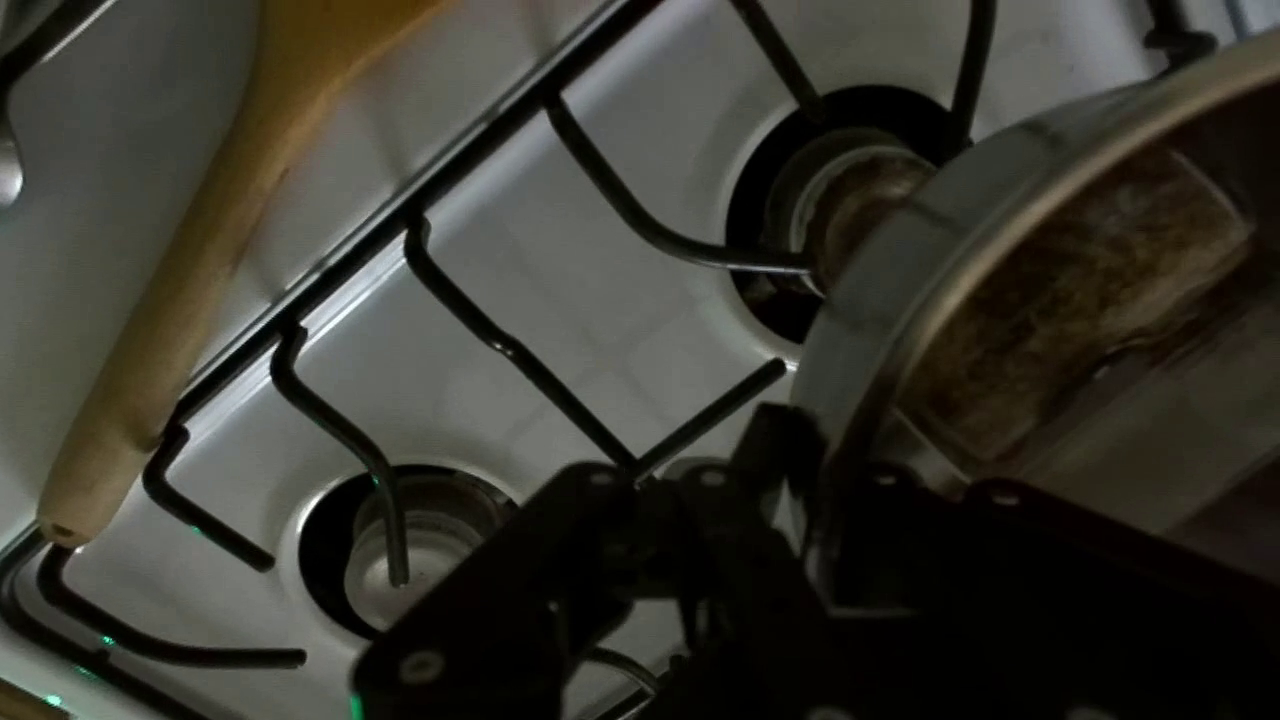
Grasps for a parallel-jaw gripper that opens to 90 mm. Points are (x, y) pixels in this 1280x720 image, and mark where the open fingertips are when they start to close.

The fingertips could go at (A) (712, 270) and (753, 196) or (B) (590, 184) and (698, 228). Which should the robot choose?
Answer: A

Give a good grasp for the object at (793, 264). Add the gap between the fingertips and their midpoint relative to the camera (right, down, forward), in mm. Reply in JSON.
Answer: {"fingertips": [[628, 251], [676, 172]], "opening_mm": 30, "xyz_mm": [2, -49, 242]}

